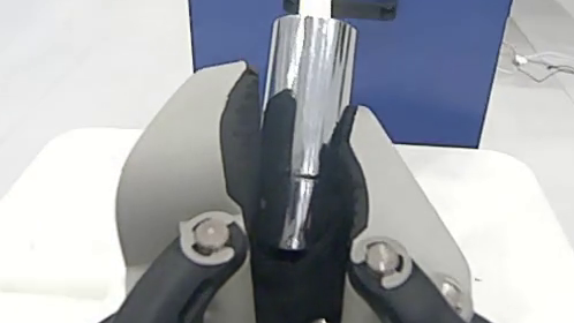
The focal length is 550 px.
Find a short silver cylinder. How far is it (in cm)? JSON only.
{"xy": [309, 49], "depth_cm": 12.4}
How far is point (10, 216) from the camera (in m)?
0.556
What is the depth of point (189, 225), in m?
0.090
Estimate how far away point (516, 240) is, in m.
0.560
